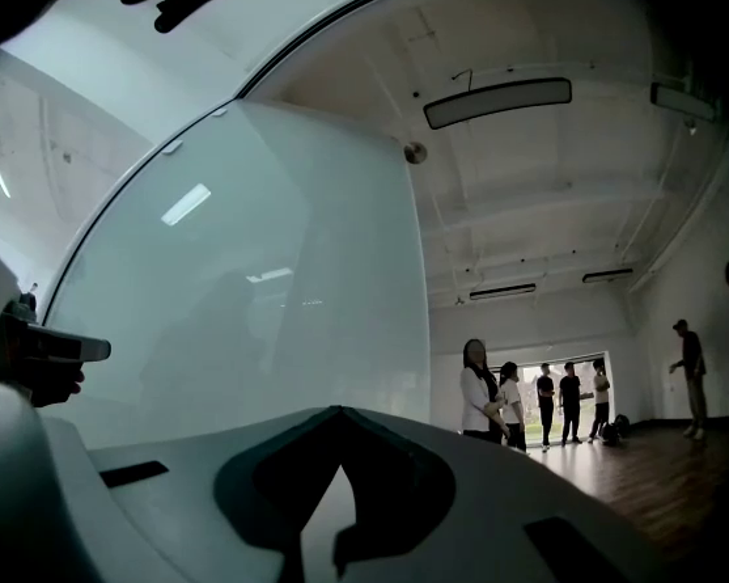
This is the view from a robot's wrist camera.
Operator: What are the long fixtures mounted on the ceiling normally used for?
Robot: They are normally used to light up a room.
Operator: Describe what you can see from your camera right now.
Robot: A wide-angle view shows a large pale, glossy panel in front of me, with several people standing in a white-walled room near a bright opening in the background.
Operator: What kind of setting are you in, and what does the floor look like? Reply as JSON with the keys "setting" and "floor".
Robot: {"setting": "large indoor room with white walls", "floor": "brown, wood-look"}
Operator: Please determine how far apart the spot at 234,384 and the point @ 270,274 are. Report lengths in millimetres. Roughly is fine.
Robot: That's roughly 226 millimeters.
